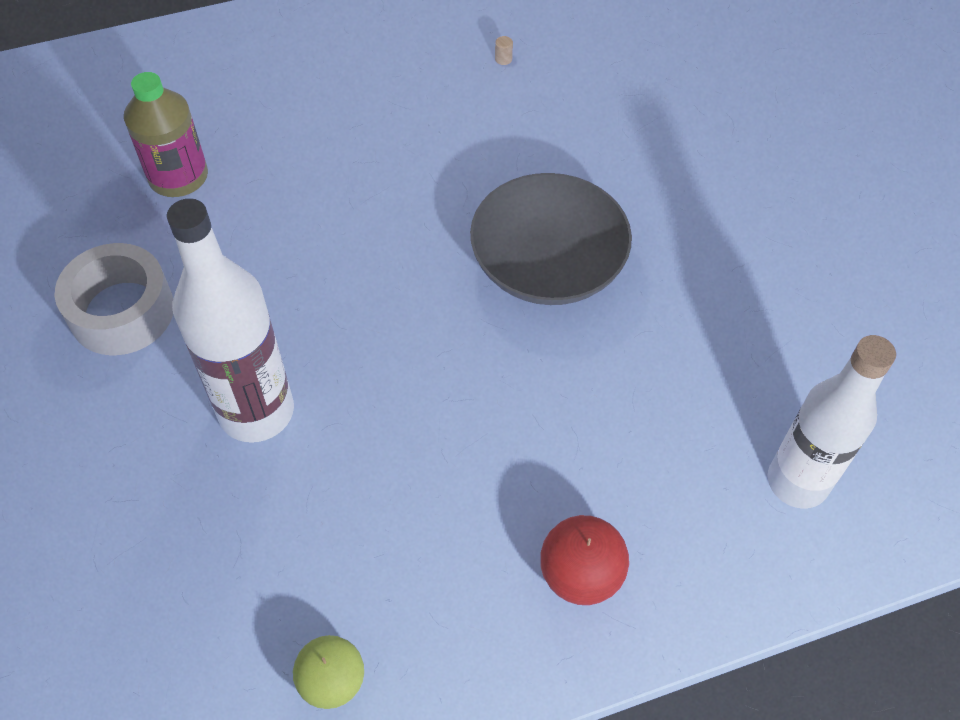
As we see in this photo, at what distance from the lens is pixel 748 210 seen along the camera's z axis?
119.8 cm

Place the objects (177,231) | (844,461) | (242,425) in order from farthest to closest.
(242,425) > (844,461) > (177,231)

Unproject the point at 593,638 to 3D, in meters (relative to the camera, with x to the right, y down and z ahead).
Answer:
(0.100, 0.246, 0.939)

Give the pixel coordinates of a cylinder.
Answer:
(503, 50)

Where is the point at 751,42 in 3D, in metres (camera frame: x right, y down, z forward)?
(0.343, -0.401, 1.343)

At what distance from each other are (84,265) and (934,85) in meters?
1.016

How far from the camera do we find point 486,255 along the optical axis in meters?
1.136

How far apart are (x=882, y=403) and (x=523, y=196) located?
0.433 metres

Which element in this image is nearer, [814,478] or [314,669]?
[314,669]

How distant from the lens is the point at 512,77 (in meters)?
1.307

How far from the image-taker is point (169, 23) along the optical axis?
1354 mm

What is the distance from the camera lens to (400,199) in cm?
120.3

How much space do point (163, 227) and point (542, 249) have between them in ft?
1.380

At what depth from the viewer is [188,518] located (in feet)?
3.269

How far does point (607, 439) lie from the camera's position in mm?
1043

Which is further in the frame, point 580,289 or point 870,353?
point 580,289

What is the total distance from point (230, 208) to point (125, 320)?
0.669 ft

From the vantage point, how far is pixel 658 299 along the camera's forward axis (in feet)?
3.715
